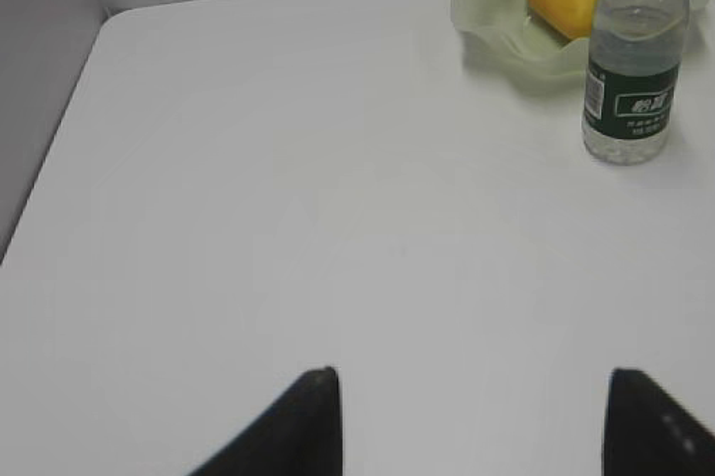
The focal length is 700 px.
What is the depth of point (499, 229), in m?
0.46
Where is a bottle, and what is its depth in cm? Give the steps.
Position in the image: (640, 29)
Opposite edges: (591, 29), (682, 46)
Apparent span = sqrt((682 - 591)**2 + (46 - 29)**2) = 93 px
True span ~ 5.5 cm
Depth = focal length * true span / apparent span = 700 * 5.5 / 93 = 41.4 cm
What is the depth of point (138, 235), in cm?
48.3
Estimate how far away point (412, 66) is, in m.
0.59
